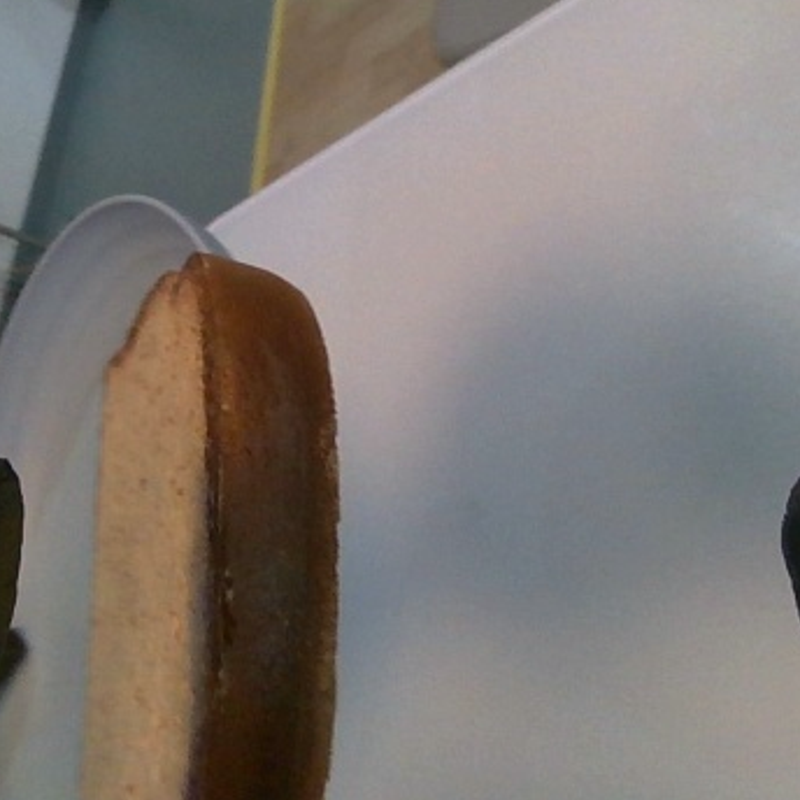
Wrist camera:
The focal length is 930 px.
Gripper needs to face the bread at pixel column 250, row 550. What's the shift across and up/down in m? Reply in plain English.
0.019 m to the left and 0.028 m down should do it.

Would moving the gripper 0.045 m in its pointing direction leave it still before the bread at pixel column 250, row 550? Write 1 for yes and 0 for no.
0

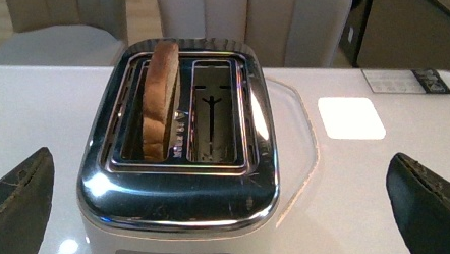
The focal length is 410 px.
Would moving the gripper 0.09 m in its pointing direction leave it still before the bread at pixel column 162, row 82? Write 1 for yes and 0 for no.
1

